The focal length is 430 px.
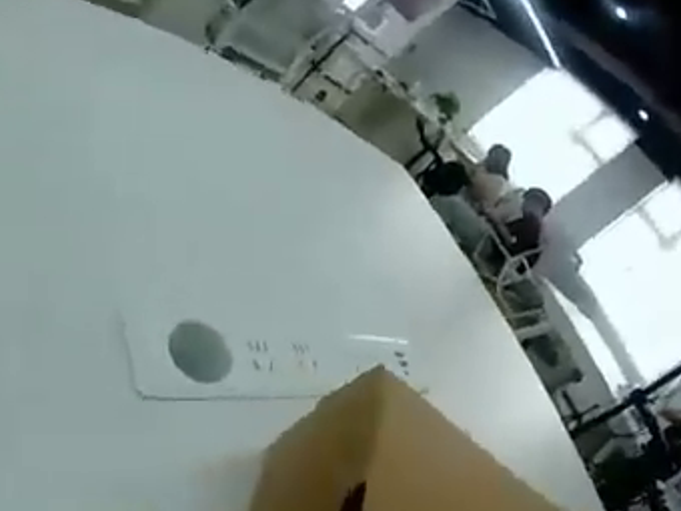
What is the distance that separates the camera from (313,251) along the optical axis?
41.9 cm

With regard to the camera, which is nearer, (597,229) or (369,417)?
(369,417)

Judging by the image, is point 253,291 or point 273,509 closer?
point 273,509

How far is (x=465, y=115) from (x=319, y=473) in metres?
6.17

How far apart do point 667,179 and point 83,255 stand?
5787 millimetres

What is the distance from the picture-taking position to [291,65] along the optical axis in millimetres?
2148

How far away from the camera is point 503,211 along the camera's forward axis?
317.3 cm

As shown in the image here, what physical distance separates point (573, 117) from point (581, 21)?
145.9cm

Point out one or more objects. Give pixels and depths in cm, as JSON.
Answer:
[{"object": "white power socket panel", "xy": [257, 355], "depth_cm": 26.6}]

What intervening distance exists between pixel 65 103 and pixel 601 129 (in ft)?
19.59

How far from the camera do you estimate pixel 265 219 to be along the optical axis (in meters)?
0.40

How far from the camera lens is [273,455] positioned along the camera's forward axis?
207 millimetres

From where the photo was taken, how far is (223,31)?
182.4 centimetres

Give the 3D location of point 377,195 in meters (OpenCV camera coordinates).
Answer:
(0.062, -0.103, 0.712)

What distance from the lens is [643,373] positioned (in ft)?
12.09

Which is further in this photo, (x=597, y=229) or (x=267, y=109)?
(x=597, y=229)

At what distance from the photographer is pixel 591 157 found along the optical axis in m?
4.73

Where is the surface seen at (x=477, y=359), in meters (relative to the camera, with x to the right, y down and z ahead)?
(0.190, 0.140, 0.546)
